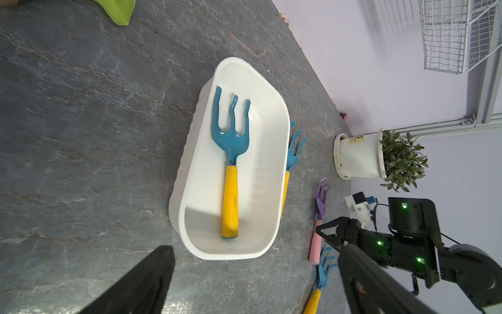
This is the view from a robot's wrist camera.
- Would a coin placed midway between the pink handle located at column 316, row 243 and the yellow handle located at column 230, row 201 be on the right of the yellow handle located at column 230, row 201 in the photo?
- yes
- After mirroring the image left-to-right, would the yellow handle located at column 230, row 201 sit to the left or right of the pink handle located at column 316, row 243?
- right
- If pixel size alone were used to judge real size, would that method overestimate or underestimate the pink handle located at column 316, row 243 relative to the yellow handle located at column 230, row 201?
- underestimate
- With fake shallow focus locked on the nearest part of the scene, which of the pink handle located at column 316, row 243 or the yellow handle located at column 230, row 201 would look softer?
- the pink handle
